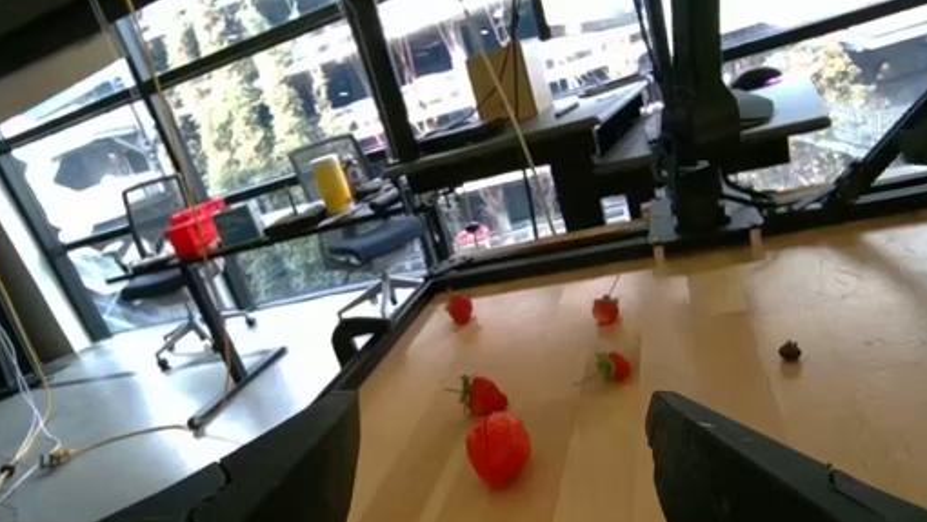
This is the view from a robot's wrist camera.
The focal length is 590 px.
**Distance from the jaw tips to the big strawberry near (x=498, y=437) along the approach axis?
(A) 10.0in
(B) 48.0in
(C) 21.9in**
(A) 10.0in

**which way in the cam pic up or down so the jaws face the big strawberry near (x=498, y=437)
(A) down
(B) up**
(A) down

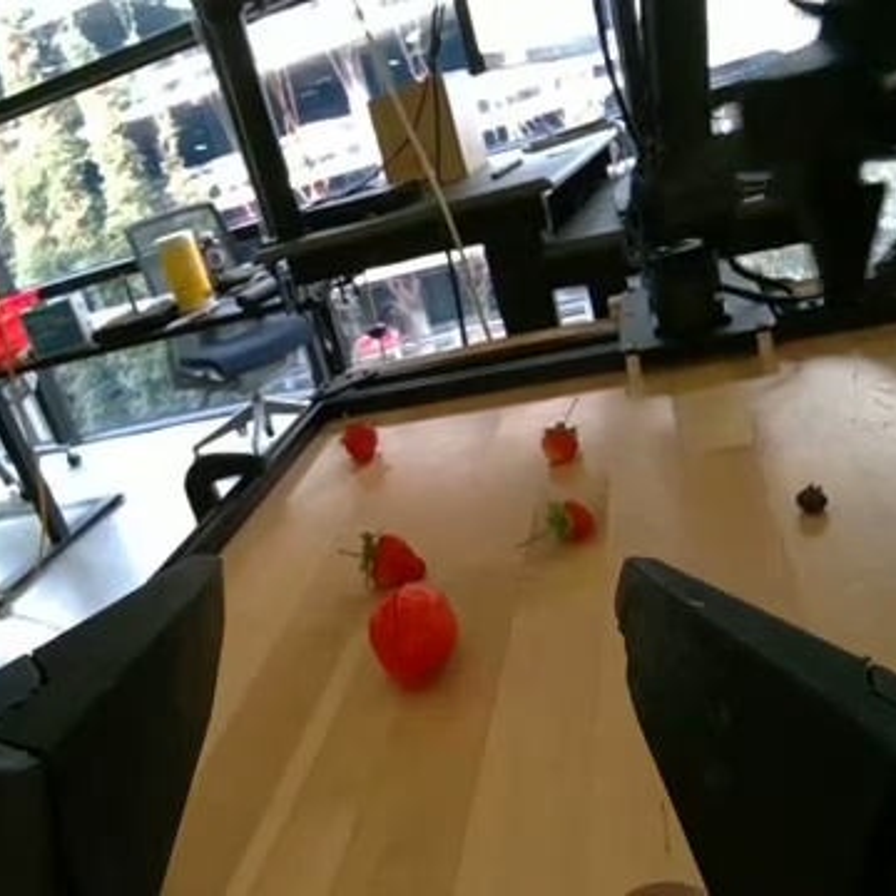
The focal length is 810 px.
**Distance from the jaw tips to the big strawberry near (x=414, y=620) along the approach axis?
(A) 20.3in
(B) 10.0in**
(B) 10.0in

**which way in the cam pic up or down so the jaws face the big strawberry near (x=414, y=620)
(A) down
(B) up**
(A) down

